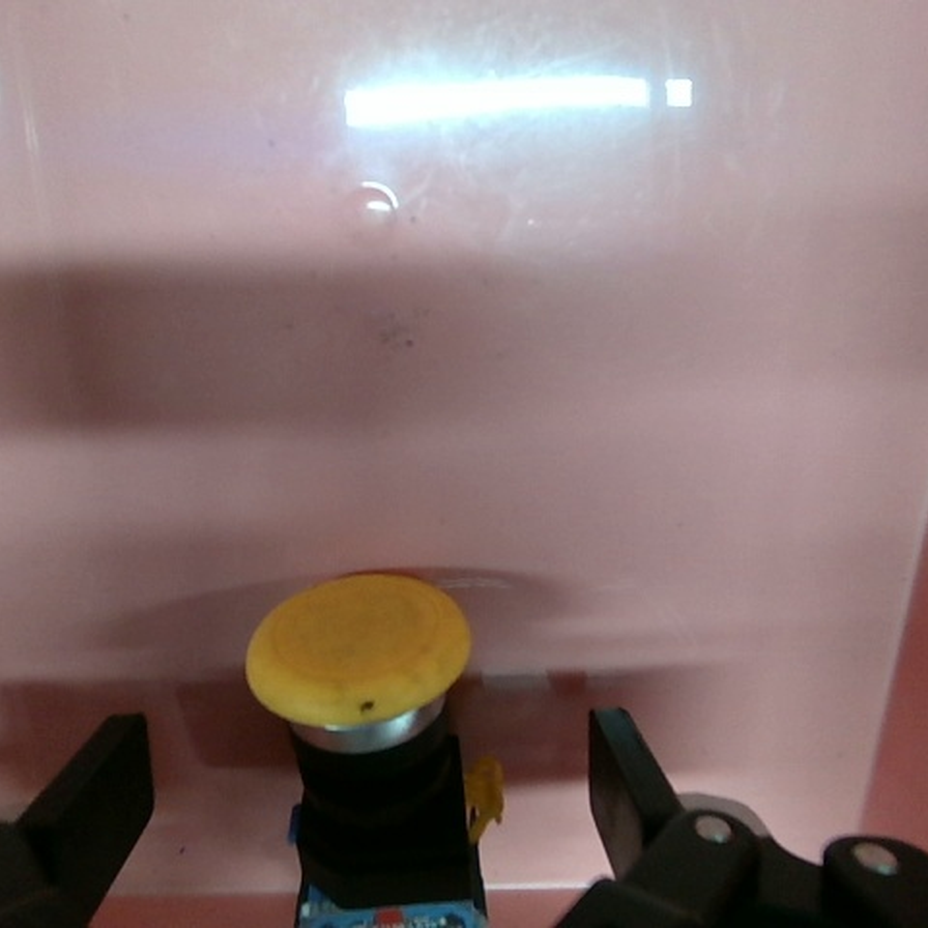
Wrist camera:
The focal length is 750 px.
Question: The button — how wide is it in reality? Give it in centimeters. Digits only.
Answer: 3.9

